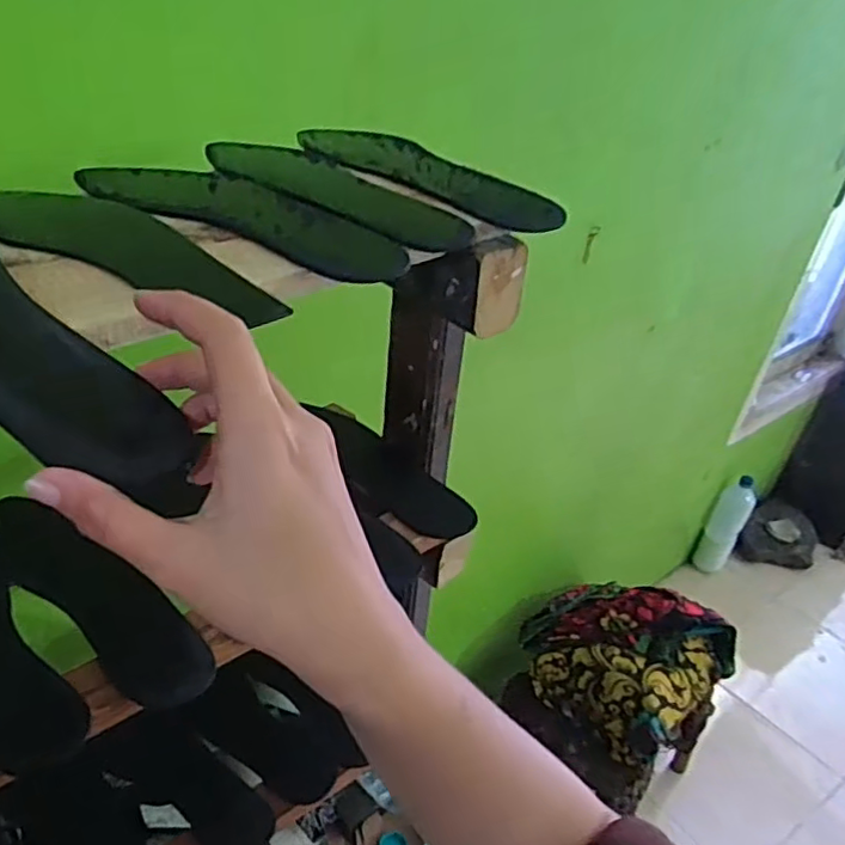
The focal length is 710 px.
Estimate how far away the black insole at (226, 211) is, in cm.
39.5
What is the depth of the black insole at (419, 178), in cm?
47.4
